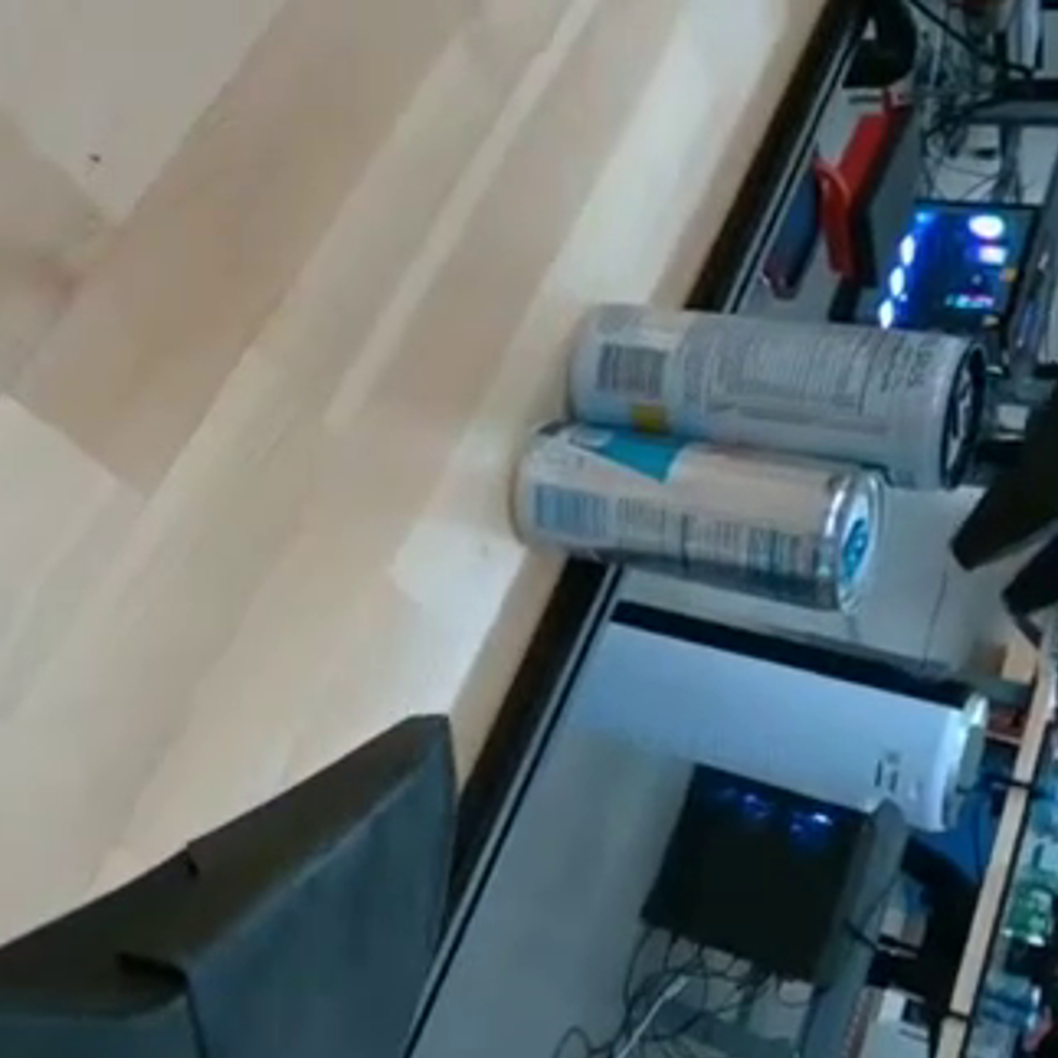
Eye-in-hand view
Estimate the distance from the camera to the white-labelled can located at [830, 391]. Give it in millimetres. 382 millimeters.
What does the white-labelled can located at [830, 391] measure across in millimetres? 48 millimeters.
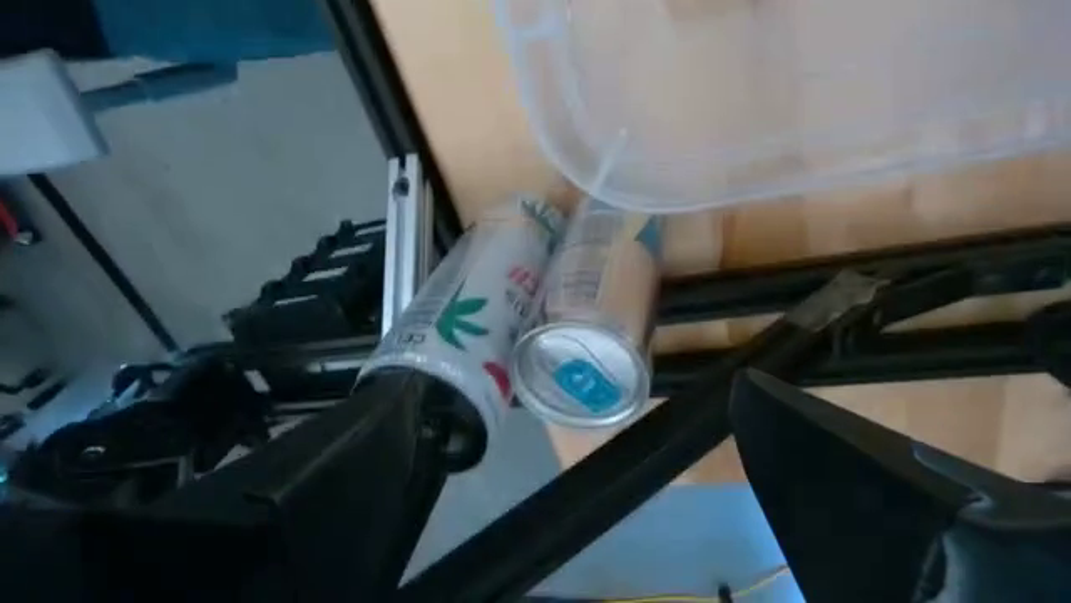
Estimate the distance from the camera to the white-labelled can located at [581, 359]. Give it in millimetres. 201 millimeters.
